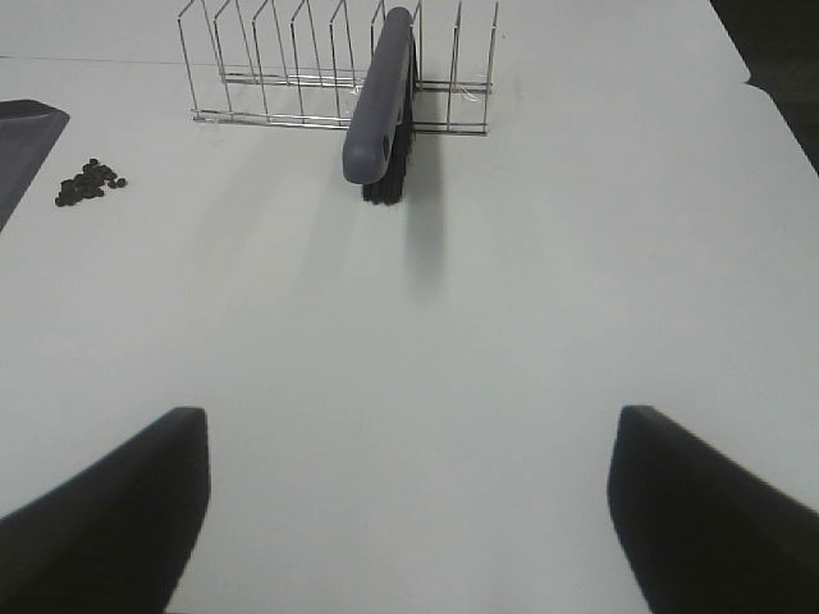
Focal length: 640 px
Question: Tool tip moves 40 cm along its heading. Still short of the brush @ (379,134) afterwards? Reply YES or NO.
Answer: NO.

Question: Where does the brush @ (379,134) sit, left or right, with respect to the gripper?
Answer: left

